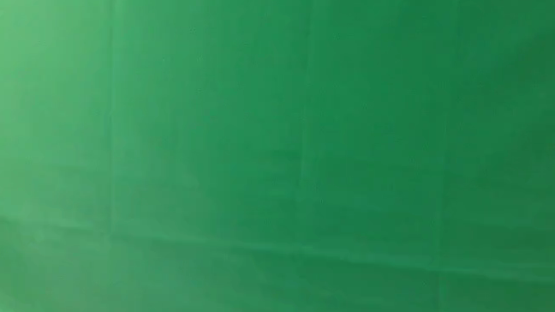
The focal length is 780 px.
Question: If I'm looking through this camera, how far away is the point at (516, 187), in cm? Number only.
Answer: 66.0

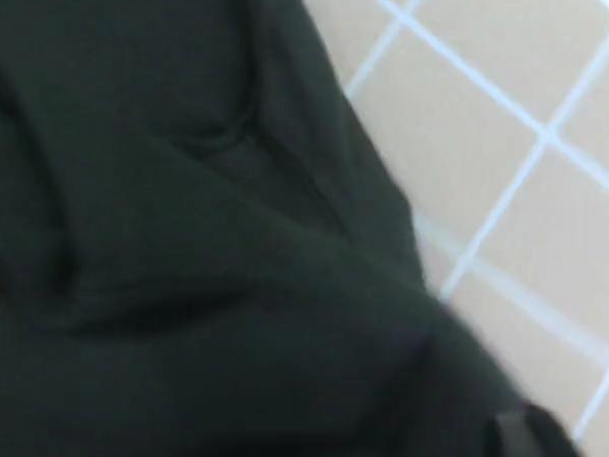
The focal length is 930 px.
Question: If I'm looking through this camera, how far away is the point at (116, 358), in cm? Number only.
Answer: 21.2

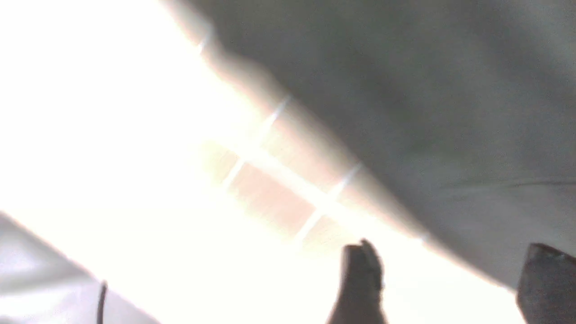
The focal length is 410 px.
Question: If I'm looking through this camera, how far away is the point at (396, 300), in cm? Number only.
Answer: 22.2

